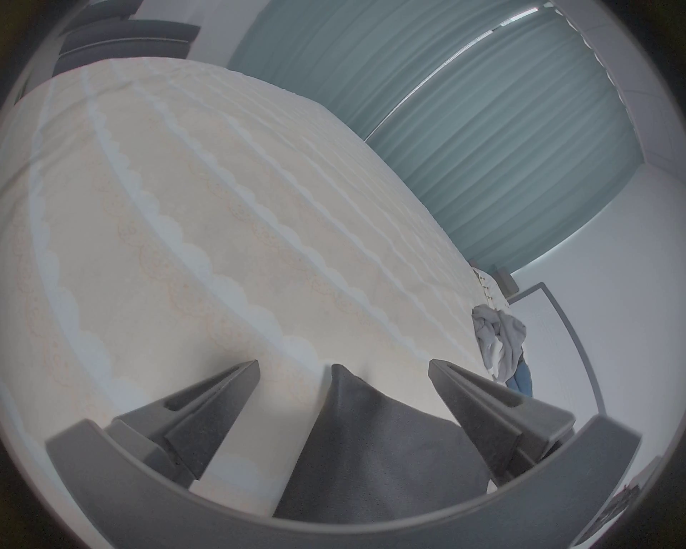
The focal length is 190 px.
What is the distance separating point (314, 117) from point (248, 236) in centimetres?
63.9

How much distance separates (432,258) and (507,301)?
1358mm

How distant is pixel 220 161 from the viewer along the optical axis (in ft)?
0.47

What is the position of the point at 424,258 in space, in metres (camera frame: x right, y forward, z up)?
(0.182, 0.386, 0.036)

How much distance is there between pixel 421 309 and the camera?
0.25 m

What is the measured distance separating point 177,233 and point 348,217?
198 mm

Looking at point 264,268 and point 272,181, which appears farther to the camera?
point 272,181

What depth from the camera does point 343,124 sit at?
2.854ft

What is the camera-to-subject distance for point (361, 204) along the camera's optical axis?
29.9cm

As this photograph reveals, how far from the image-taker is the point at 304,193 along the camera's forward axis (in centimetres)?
20.5

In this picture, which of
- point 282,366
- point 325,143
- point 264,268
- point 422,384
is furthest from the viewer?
point 325,143

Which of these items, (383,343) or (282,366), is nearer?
(282,366)

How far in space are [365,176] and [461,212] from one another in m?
1.23

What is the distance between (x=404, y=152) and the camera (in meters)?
1.15

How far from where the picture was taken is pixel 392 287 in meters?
0.23

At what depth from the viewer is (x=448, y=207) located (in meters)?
1.27

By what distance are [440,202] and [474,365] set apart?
131.3 centimetres

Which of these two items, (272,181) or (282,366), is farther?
(272,181)

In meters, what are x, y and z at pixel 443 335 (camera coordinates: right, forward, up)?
(0.161, 0.264, -0.096)

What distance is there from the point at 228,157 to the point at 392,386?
0.887 ft

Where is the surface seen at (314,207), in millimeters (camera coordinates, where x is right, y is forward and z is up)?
(-31, 204, 78)

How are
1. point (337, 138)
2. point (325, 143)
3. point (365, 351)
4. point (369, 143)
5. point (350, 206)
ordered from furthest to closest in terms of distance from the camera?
point (369, 143)
point (337, 138)
point (325, 143)
point (350, 206)
point (365, 351)

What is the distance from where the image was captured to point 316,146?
0.32 meters
